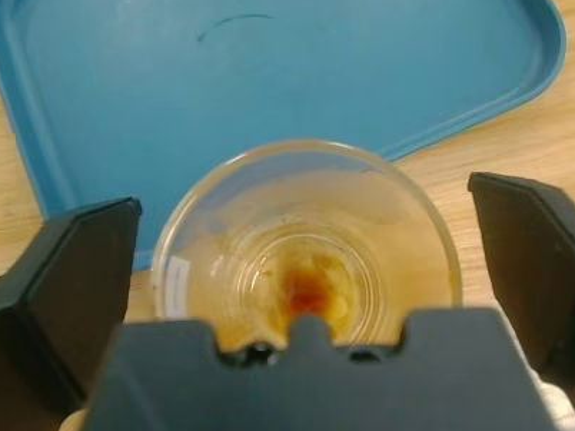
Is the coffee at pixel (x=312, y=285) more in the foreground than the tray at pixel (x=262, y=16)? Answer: yes
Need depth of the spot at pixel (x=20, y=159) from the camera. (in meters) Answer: 0.20
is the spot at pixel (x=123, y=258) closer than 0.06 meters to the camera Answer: no
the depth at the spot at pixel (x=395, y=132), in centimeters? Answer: 19
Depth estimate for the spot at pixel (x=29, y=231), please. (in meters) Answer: 0.19
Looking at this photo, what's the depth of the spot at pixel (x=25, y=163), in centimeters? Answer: 19
